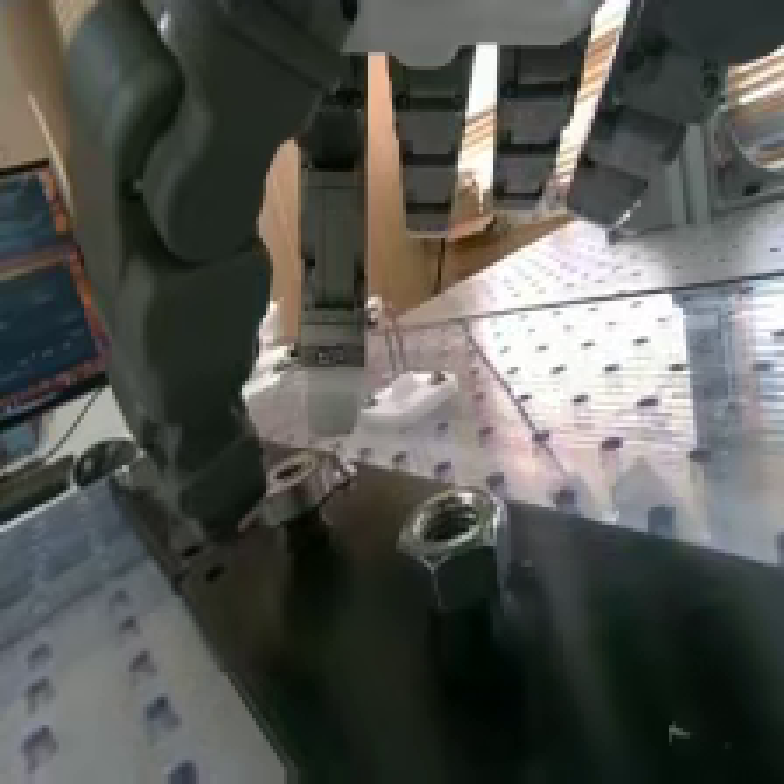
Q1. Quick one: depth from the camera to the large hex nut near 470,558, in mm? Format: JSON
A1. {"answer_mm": 80}

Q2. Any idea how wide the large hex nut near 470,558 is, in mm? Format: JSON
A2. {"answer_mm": 17}

